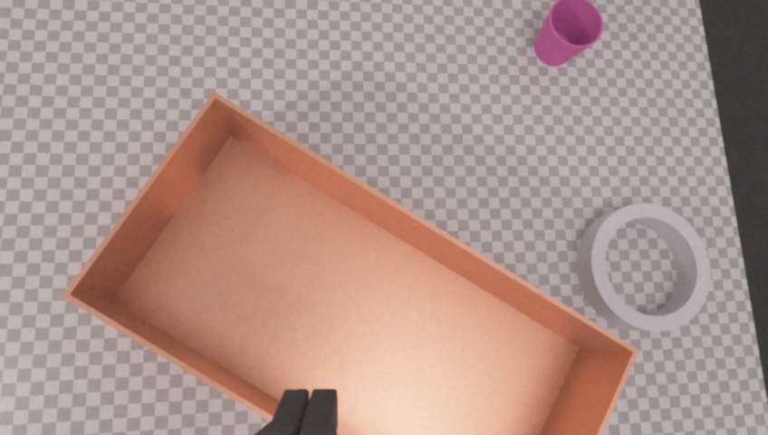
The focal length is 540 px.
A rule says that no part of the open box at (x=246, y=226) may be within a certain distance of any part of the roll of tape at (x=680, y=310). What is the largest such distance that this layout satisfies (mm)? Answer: 29
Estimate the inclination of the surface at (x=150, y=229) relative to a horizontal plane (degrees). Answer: 90
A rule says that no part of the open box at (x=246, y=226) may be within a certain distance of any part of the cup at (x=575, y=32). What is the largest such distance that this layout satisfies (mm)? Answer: 190
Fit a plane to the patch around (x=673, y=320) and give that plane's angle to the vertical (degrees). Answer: 90
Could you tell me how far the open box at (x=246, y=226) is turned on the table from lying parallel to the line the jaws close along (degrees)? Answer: 31
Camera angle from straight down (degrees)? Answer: 14
